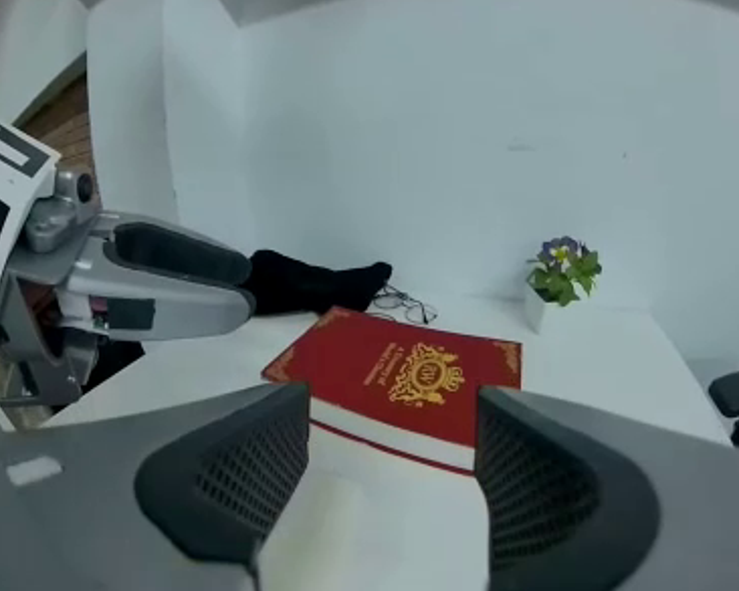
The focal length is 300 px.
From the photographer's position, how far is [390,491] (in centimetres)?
26.4

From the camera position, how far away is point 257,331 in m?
0.49

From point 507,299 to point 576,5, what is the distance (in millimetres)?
511

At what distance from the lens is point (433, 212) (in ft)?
1.68

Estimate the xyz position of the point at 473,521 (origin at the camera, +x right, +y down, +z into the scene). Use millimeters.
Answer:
(83, 196, 228)

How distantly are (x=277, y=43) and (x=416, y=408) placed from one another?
25.86 inches

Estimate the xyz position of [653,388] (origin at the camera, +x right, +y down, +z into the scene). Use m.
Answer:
(0.361, 0.137, 0.303)

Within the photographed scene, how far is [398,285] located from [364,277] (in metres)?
0.08

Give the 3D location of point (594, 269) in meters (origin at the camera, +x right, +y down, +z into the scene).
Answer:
(0.318, -0.028, 0.367)

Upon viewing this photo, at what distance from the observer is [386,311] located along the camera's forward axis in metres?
0.53

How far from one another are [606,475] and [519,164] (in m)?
0.49

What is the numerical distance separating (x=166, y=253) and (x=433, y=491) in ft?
0.96

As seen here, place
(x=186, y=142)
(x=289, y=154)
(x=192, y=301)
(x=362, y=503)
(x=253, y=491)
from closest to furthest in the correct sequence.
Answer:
(x=253, y=491) < (x=192, y=301) < (x=362, y=503) < (x=186, y=142) < (x=289, y=154)

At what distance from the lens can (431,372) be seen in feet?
1.10

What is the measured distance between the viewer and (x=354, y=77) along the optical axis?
0.45 metres

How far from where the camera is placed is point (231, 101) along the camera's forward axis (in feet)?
1.75

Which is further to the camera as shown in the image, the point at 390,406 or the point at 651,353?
the point at 651,353

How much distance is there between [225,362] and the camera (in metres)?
0.42

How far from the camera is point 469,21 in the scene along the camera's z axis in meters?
0.34

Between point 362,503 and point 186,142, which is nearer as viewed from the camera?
point 362,503

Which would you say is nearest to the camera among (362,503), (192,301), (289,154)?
(192,301)

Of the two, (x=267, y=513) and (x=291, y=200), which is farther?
(x=291, y=200)

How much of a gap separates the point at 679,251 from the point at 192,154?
35.26 inches
